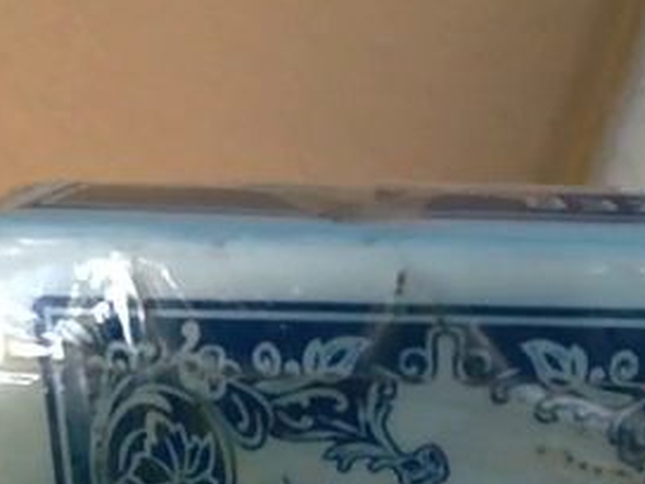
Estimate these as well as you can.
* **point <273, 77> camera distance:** 212 mm
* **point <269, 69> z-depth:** 212 mm
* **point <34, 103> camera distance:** 222 mm
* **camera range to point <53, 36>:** 223 mm
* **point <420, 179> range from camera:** 203 mm
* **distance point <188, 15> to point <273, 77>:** 24 mm
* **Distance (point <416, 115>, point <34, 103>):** 87 mm
